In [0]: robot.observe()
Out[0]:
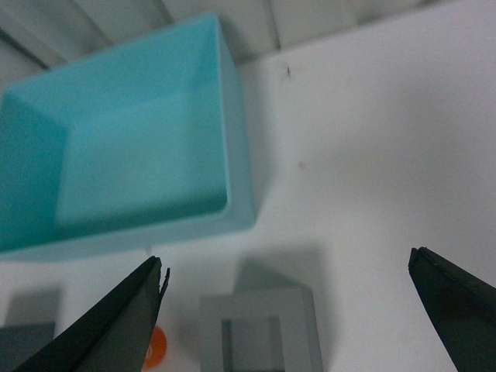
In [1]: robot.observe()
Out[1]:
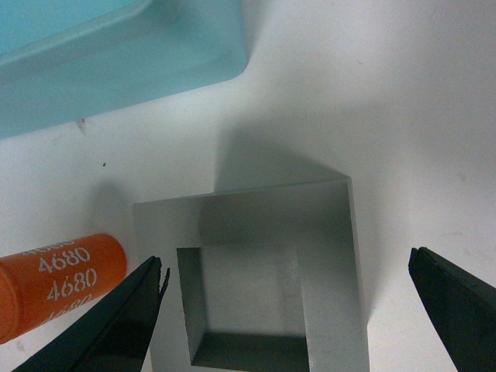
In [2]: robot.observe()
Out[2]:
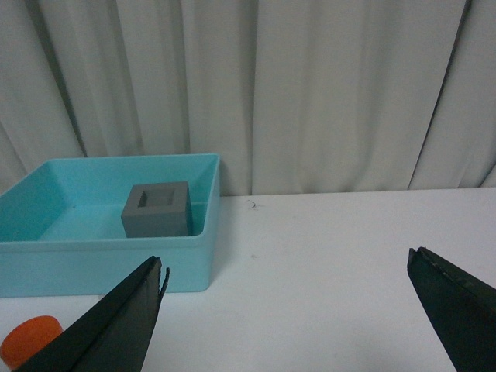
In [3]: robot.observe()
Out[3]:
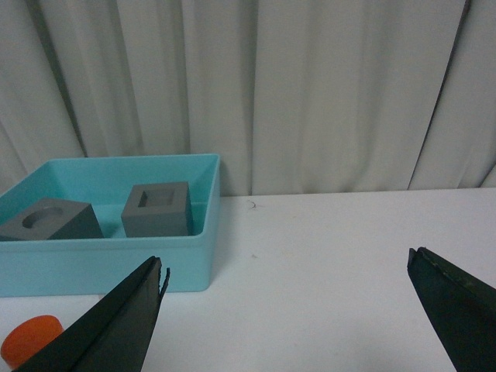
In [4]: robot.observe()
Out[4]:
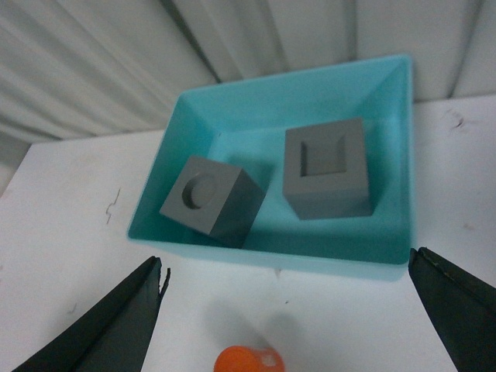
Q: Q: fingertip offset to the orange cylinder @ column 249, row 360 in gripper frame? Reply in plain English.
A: Move the gripper 0.007 m left, 0.205 m down and 0.088 m forward.
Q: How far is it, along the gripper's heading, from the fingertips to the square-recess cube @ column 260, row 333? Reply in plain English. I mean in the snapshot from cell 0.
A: 0.087 m forward.
